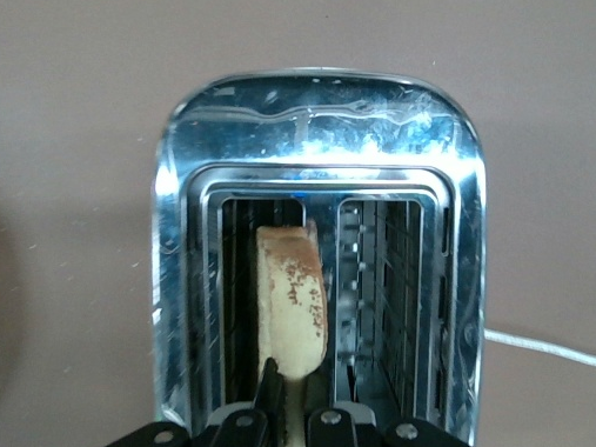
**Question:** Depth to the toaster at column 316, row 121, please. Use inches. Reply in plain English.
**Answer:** The depth is 7.6 inches.

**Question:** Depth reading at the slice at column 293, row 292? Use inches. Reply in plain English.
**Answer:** Roughly 6.0 inches.

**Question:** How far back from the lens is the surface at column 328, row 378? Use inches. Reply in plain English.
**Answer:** Estimated at 5.7 inches.

